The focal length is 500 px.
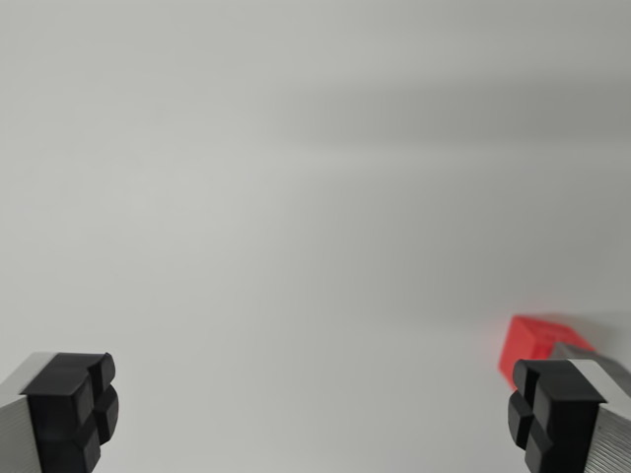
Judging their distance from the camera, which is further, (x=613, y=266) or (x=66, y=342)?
(x=66, y=342)

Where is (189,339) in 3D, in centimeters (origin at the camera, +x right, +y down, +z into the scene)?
(-12.9, 9.8, 48.6)

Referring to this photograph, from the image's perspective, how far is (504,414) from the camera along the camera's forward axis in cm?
48.7

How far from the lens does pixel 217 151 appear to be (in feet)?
1.47

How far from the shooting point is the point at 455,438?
0.49 metres

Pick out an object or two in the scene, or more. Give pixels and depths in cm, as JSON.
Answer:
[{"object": "red cube", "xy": [532, 345], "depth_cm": 41.8}]

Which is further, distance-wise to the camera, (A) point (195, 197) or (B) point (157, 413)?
(B) point (157, 413)

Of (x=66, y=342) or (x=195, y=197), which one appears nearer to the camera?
(x=195, y=197)

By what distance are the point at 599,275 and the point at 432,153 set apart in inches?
7.48

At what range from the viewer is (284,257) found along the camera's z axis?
0.47 metres

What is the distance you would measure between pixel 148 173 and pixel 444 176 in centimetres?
26.6

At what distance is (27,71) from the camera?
44.1cm

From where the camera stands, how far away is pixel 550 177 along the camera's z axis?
0.44 metres

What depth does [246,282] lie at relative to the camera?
0.47m

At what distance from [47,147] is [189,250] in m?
0.16

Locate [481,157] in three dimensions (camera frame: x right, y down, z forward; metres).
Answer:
(0.139, -0.071, 0.440)

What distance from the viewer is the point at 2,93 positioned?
44.6cm

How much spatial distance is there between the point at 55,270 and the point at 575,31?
0.51 metres
